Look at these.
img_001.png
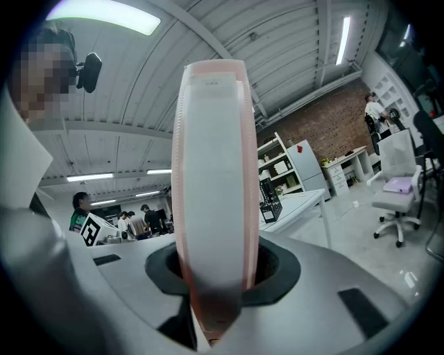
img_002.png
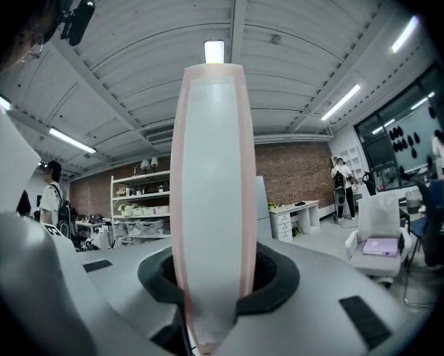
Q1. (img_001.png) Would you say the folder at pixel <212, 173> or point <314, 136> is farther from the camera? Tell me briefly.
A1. I think point <314, 136>.

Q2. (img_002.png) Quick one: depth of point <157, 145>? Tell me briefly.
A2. Close to 242 cm.

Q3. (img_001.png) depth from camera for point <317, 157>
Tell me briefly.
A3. It's 239 cm away.

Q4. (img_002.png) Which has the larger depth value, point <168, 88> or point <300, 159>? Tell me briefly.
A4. The more distant is point <300, 159>.

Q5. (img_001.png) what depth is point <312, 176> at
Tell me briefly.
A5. Maybe 205 cm.

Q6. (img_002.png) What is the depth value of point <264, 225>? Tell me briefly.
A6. 205 cm or so.

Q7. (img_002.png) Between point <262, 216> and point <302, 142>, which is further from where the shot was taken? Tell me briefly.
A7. point <302, 142>

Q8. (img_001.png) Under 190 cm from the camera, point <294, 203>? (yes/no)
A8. Yes

